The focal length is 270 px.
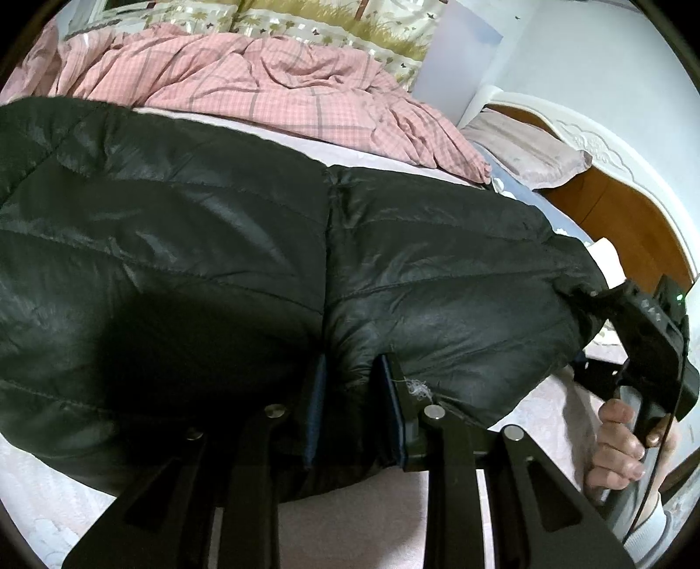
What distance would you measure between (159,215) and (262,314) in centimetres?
6.2

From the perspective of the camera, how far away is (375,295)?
12.4 centimetres

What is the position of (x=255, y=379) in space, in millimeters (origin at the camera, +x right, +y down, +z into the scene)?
(-35, 33, 94)

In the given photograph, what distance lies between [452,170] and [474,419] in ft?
1.94

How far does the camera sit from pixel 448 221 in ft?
0.54

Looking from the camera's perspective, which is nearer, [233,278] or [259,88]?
[233,278]

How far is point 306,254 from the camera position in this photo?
4.92 inches

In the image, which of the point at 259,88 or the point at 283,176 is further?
the point at 259,88

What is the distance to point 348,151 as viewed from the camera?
0.40 meters

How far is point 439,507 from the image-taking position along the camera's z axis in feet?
0.13

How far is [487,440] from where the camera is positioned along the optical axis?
0.06 metres

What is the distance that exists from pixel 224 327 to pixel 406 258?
0.310 ft

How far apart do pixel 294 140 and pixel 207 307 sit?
1.206 feet

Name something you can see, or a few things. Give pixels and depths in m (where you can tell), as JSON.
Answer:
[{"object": "bed", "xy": [350, 525]}, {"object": "black jacket", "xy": [219, 263], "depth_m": 0.098}]

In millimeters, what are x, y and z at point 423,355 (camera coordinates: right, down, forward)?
(35, 29, 119)

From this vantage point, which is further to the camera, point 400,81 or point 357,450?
point 400,81

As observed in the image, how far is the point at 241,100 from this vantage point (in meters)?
0.34

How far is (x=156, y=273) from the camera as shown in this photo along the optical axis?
0.08 metres
